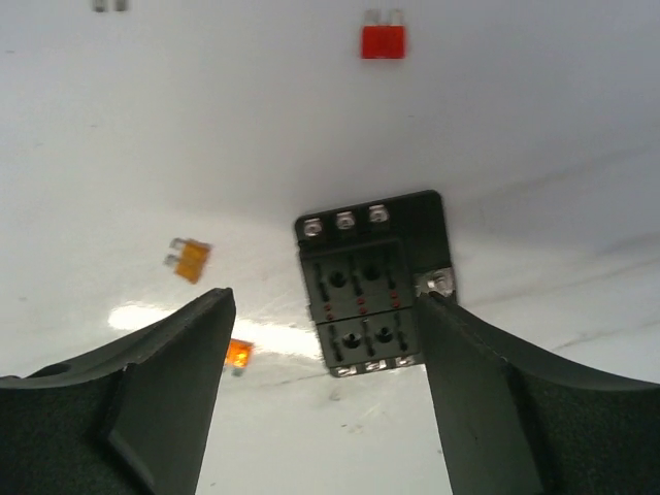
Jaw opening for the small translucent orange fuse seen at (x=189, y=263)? approx. 1.7 centimetres
